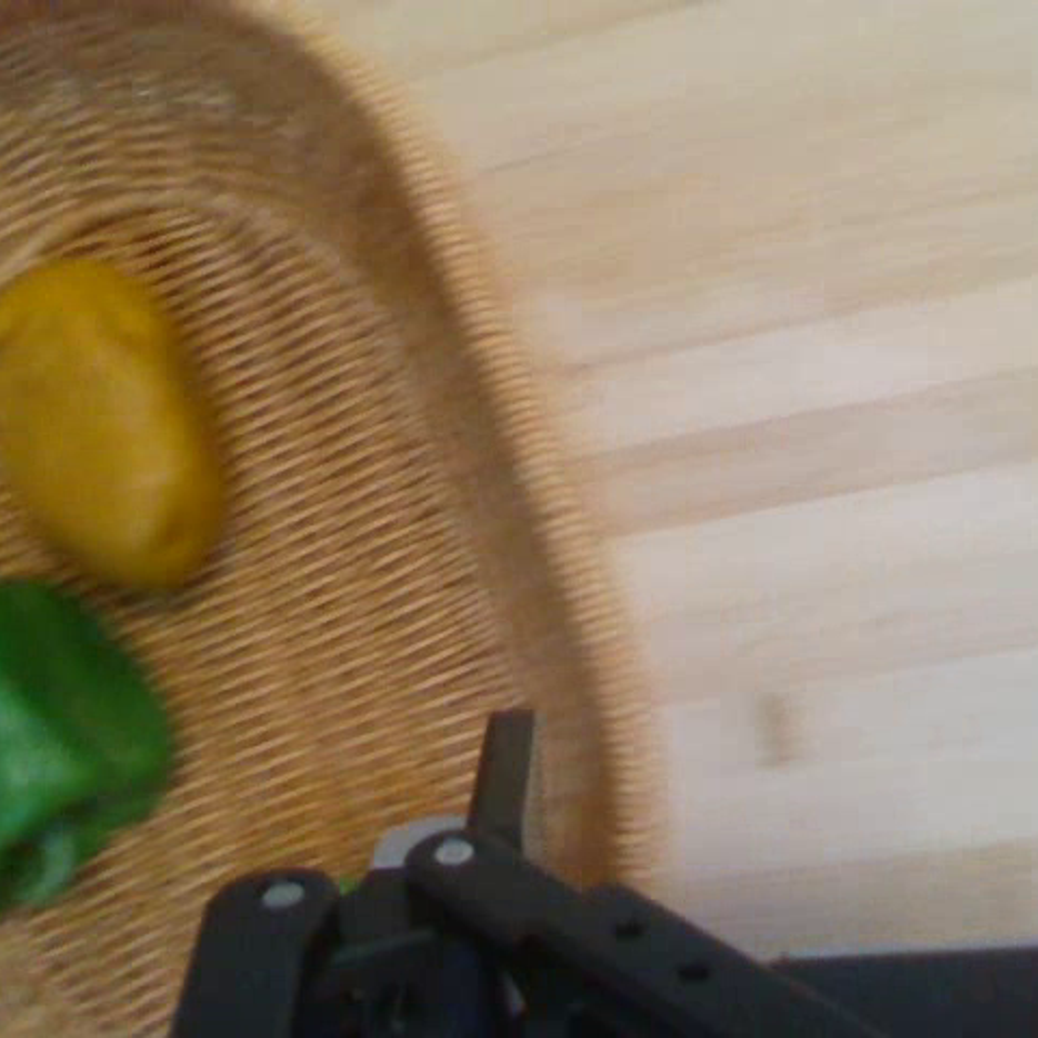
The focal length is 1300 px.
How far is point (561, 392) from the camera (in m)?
0.368
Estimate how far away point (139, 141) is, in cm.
37.0
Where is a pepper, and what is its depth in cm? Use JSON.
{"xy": [31, 740], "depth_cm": 34.0}
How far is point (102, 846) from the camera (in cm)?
37.9
